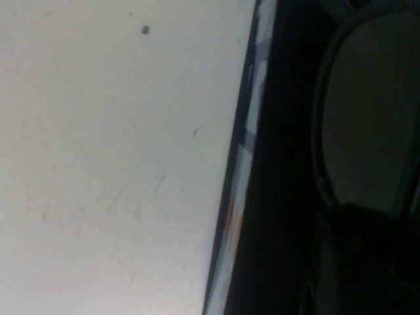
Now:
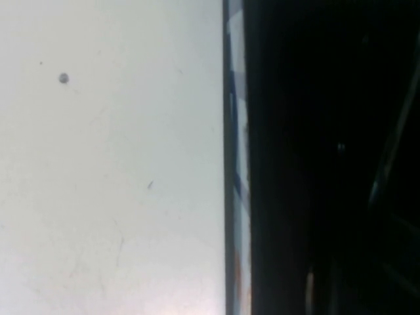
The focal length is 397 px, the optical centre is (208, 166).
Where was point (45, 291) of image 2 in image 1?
[88, 210]
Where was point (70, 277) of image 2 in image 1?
[112, 201]
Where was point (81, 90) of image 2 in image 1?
[157, 42]
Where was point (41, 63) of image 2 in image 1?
[130, 14]
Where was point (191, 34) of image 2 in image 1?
[254, 14]
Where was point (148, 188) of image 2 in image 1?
[194, 136]
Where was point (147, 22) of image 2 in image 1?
out of view
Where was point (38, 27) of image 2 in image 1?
out of view
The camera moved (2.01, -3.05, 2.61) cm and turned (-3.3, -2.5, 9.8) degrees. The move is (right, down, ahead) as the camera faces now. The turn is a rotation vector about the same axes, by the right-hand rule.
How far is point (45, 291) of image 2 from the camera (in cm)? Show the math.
In image 1: (88, 210)
Lens distortion: small
Without the rotation = (88, 210) rotated by (3.3, 2.5, -9.8) degrees = (114, 205)
Disparity in y = 205 − 291 = -86 px
Pixels from centre = 205 − 166 = 39 px
Depth = (focal length × move down − pixels from centre × move ahead) / disparity = (397 × (-3.05) − 39 × 2.61) / (-86) = (-1210.85 − 101.79) / (-86) = -1312.64 / (-86) = 15.3 cm
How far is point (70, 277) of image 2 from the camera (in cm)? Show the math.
In image 1: (112, 201)
Lens distortion: small
Without the rotation = (112, 201) rotated by (3.3, 2.5, -9.8) degrees = (136, 192)
Disparity in y = 192 − 277 = -85 px
Pixels from centre = 192 − 166 = 26 px
Depth = (focal length × move down − pixels from centre × move ahead) / disparity = (397 × (-3.05) − 26 × 2.61) / (-85) = (-1210.85 − 67.86) / (-85) = -1278.71 / (-85) = 15.0 cm
